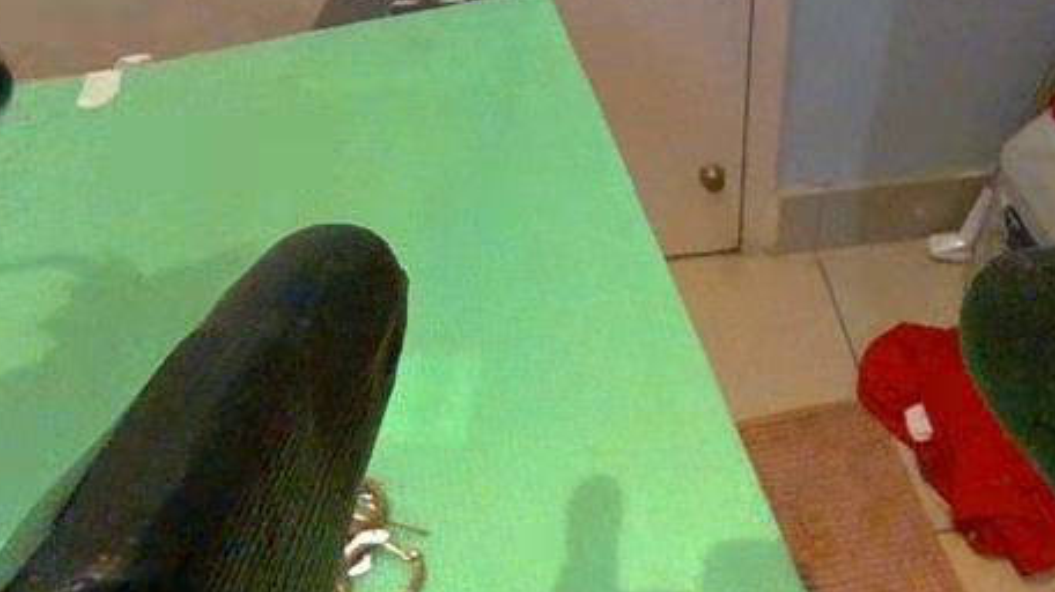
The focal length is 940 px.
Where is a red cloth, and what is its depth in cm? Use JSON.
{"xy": [1007, 509], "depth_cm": 85.4}
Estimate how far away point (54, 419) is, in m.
0.324
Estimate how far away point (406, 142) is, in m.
0.443
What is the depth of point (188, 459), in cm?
6.2
